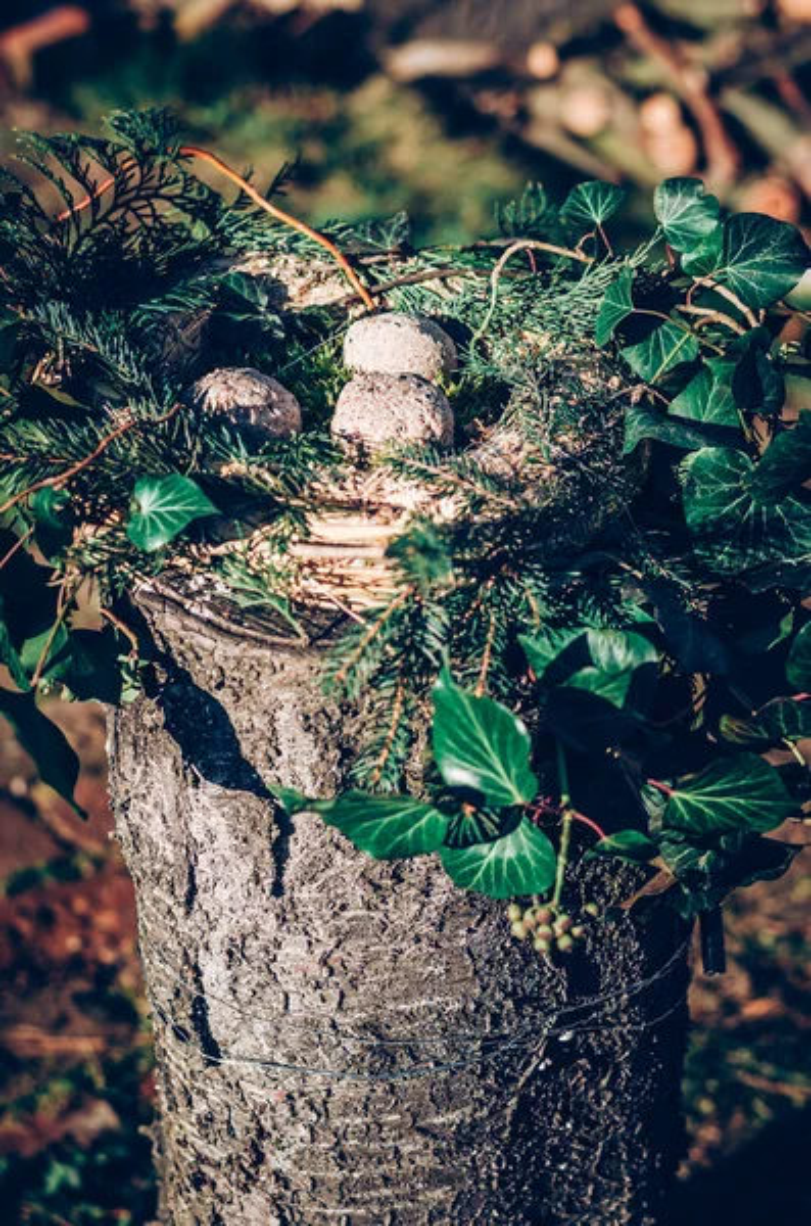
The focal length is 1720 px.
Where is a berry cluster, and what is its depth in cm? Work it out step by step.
Position in the image: (550, 926)
Endpoints: (511, 924), (595, 918)
Apparent span = √((595 − 511)² + (924 − 918)²) = 84 px
Actual span ≈ 4.1 cm
Distance = focal length × actual span ÷ apparent span = 1720 × 4.1 ÷ 84 = 84.0 cm
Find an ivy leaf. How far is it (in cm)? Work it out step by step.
Position in the image: (481, 746)
Endpoints: (436, 685), (526, 804)
Apparent span = √((526 − 436)² + (804 − 685)²) = 149 px
Actual span ≈ 6.9 cm
Distance = focal length × actual span ÷ apparent span = 1720 × 6.9 ÷ 149 = 79.7 cm
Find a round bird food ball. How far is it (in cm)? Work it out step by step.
Position in the image: (393, 413)
Endpoints: (336, 409), (452, 415)
Apparent span = √((452 − 336)² + (415 − 409)²) = 116 px
Actual span ≈ 6.2 cm
Distance = focal length × actual span ÷ apparent span = 1720 × 6.2 ÷ 116 = 91.9 cm
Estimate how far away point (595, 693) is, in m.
0.820
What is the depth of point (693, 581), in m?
0.890
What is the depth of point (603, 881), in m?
0.931
